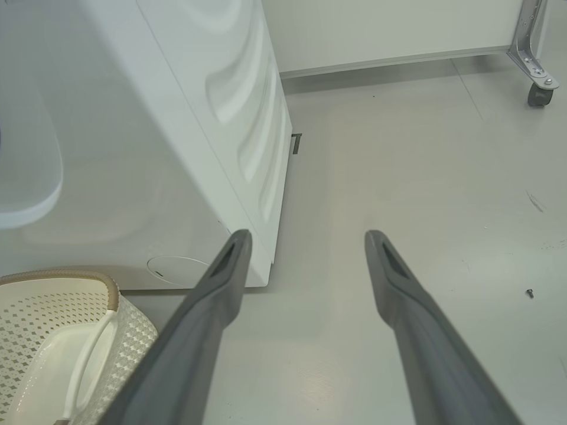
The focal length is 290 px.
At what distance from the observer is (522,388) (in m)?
0.327

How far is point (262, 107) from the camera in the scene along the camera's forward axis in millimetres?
523

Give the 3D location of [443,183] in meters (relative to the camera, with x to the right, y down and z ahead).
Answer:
(0.320, -0.059, 0.576)

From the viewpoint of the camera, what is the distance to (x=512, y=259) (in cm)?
44.2

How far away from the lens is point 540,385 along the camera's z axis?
1.064ft

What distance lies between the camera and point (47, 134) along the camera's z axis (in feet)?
0.905

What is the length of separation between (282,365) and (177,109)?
359mm

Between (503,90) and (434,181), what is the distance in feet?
1.283

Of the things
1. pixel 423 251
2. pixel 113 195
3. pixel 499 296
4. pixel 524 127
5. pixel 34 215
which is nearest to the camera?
pixel 113 195

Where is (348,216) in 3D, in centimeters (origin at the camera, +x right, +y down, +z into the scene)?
(12.5, 0.8, 57.3)

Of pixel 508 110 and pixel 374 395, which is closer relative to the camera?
pixel 374 395

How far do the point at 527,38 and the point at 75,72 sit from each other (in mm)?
967

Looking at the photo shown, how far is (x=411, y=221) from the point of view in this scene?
0.534 m

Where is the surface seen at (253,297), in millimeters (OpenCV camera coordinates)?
(-55, 146, 495)

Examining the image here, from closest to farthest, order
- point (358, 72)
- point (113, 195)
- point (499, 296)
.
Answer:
point (113, 195) < point (499, 296) < point (358, 72)

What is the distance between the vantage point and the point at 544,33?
70.1cm

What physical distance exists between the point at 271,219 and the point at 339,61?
0.547 meters

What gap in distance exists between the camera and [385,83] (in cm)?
86.8

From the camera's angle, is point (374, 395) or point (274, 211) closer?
point (374, 395)

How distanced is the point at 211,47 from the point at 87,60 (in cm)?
16.3

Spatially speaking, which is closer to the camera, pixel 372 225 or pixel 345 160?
pixel 372 225

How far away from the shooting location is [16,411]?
427mm

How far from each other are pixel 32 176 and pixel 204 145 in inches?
7.93
